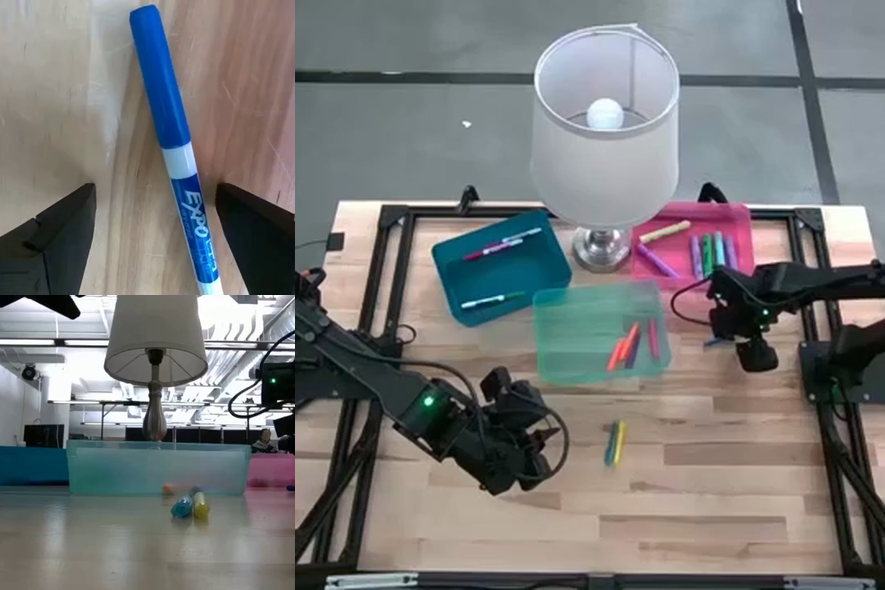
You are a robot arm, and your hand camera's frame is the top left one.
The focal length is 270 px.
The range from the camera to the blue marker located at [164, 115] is 0.082 meters.
